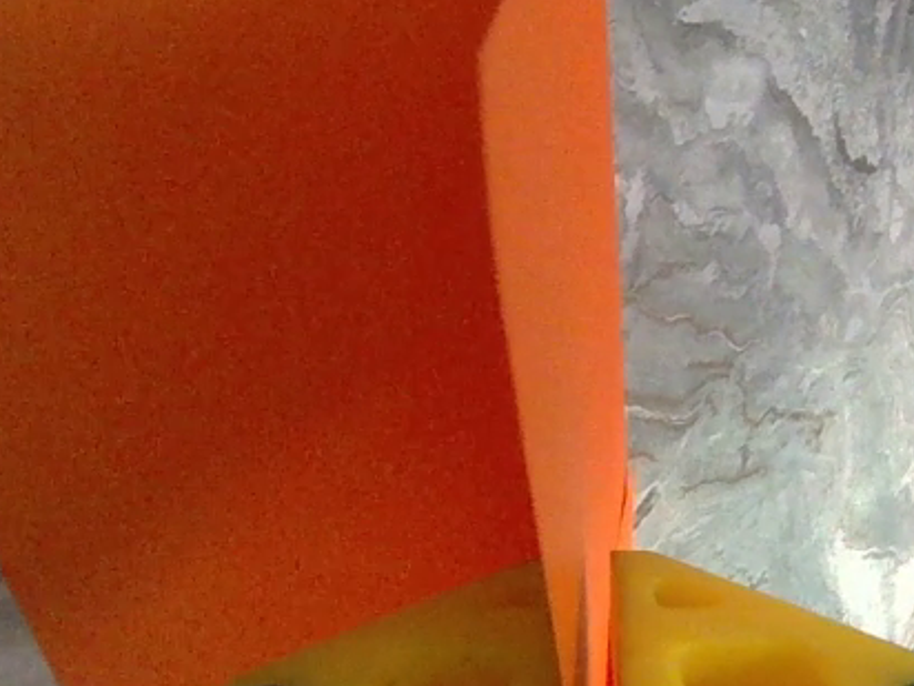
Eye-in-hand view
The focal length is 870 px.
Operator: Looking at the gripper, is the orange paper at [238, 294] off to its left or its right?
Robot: left
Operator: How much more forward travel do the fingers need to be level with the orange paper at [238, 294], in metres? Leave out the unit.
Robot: 0.009
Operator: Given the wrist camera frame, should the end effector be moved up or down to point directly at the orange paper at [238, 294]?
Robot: up
